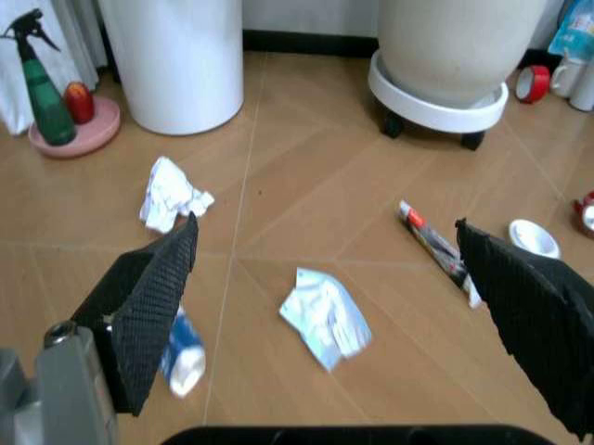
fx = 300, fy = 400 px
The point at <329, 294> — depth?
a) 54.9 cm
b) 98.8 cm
a
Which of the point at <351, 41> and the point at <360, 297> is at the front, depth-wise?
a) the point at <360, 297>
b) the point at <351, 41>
a
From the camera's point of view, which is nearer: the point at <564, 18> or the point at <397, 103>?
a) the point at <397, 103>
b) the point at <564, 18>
a
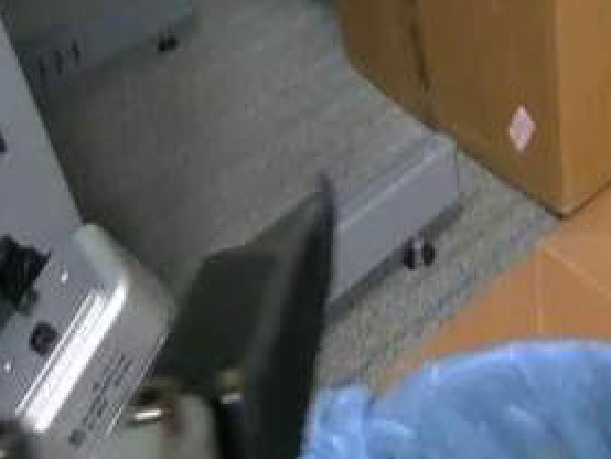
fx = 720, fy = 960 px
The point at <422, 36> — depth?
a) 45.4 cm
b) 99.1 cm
b
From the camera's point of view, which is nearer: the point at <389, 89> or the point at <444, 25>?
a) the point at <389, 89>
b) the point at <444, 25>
b
